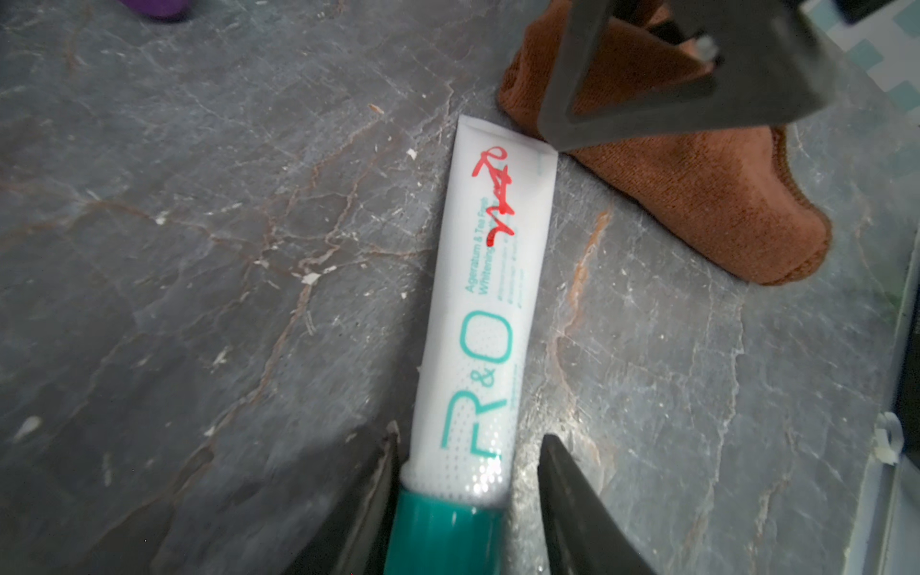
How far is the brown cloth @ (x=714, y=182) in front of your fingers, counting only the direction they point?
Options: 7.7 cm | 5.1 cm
7.7 cm
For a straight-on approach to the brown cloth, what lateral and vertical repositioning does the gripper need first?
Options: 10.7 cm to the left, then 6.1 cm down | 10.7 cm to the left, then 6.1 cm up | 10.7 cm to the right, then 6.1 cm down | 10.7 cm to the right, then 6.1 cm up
10.7 cm to the right, then 6.1 cm up
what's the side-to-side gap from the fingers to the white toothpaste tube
0.4 cm to the left
